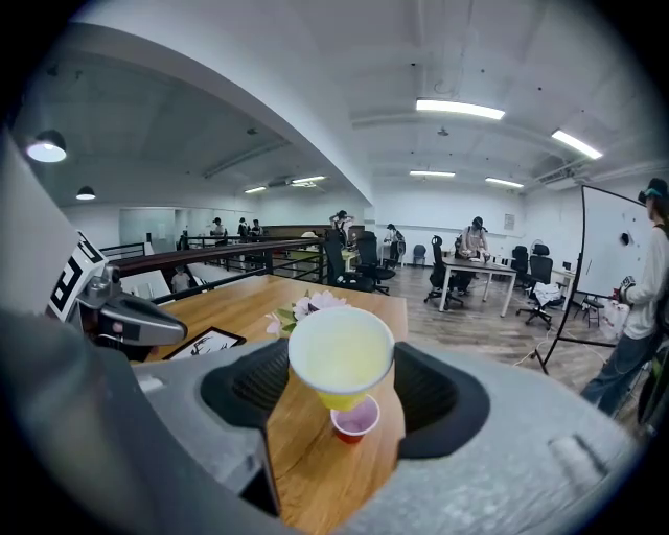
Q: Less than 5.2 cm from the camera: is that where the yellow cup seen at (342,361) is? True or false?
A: false
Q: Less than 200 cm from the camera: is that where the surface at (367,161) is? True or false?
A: false
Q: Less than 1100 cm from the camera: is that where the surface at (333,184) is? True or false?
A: true
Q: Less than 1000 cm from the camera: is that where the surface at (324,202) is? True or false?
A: true
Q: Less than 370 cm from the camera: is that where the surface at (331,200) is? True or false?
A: false
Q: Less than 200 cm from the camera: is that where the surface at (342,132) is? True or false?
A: false
